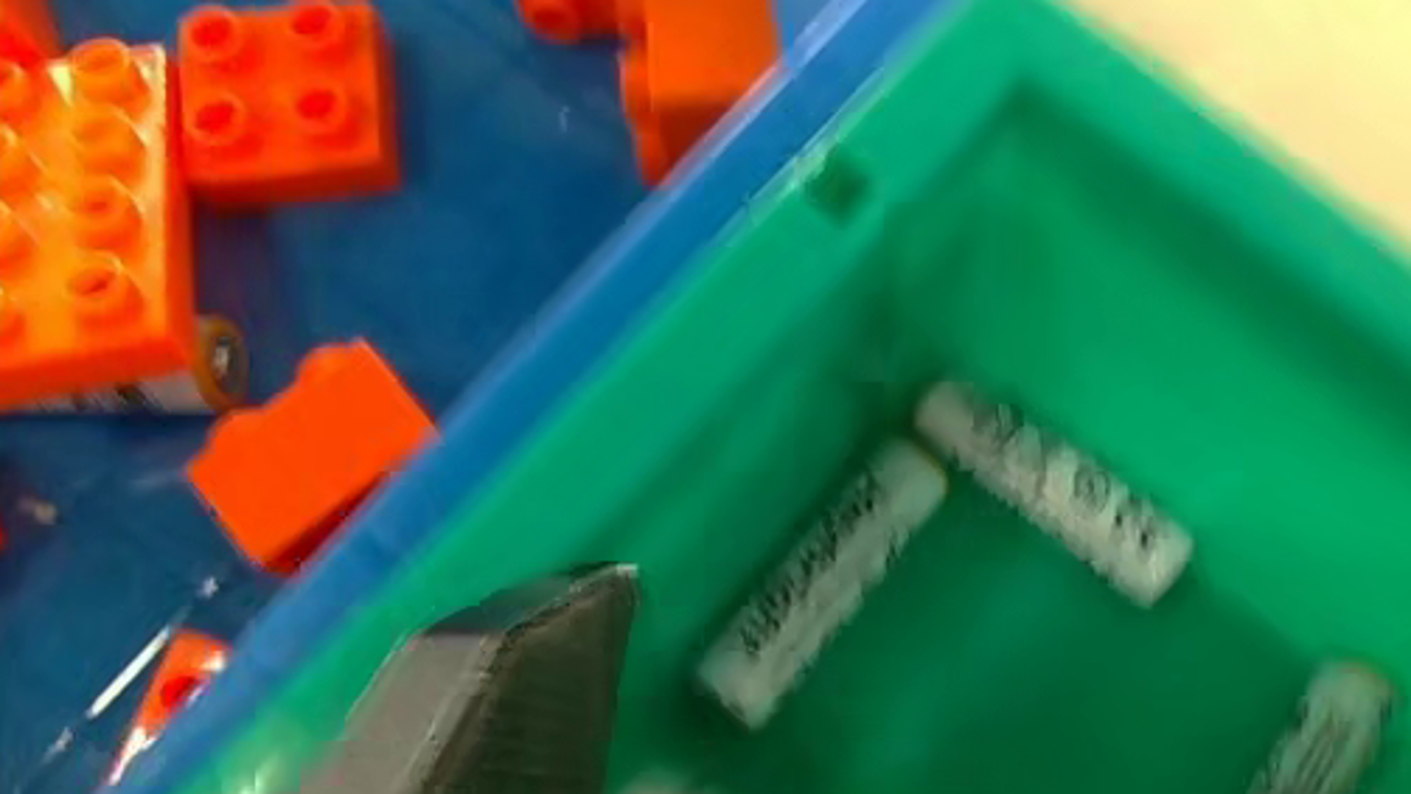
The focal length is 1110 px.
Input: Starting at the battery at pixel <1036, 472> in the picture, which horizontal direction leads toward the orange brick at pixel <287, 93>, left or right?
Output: left
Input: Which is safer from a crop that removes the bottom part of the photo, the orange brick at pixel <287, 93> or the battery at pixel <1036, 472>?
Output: the orange brick
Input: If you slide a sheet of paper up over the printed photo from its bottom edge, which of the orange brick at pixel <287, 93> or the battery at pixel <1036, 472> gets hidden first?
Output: the battery
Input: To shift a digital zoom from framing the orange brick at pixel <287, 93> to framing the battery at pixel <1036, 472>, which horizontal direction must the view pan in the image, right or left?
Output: right
